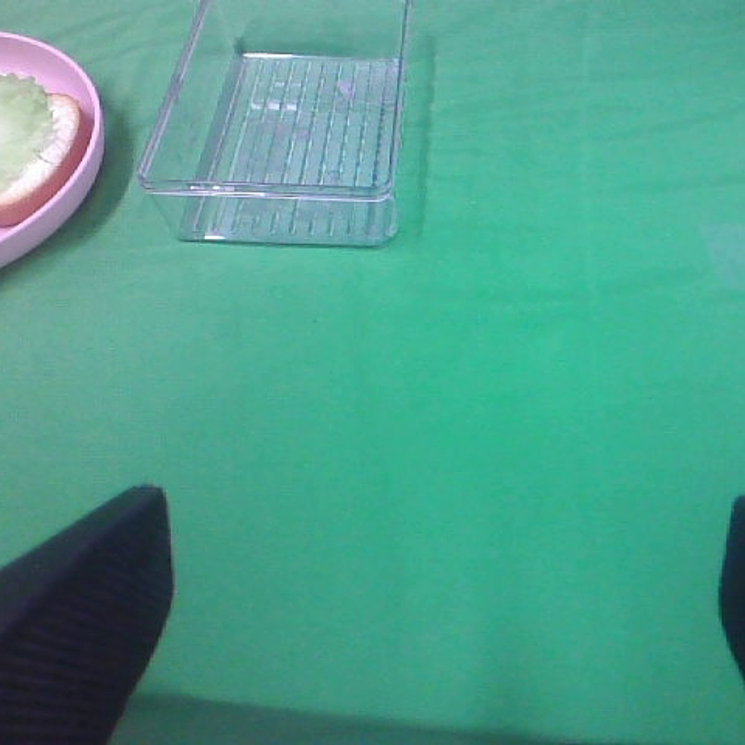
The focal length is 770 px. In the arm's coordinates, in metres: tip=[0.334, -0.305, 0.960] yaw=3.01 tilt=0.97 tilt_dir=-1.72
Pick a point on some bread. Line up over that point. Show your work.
Bread: at (47, 171)
Where the gripper would land: below the image
Offset right in the image ≈ -0.210 m
Offset up in the image ≈ 0.281 m
Image right, in the arm's axes = (cos(yaw), sin(yaw)) = (cos(3.01), sin(3.01)) = (-0.991, 0.131)
Image up, in the arm's axes = (-sin(yaw), cos(yaw)) = (-0.131, -0.991)
Move = offset right × image right + offset up × image up = -0.210 × (-0.991, 0.131) + 0.281 × (-0.131, -0.991) = (0.171, -0.306) m
Target = tip + move = (0.334, -0.305) + (0.171, -0.306) = (0.505, -0.611) m
Length of the move = √(0.171² + (-0.306)²) = 0.351 m
Lined up before moving (within 0.02 m)? 0.351 ≥ 0.02, so no
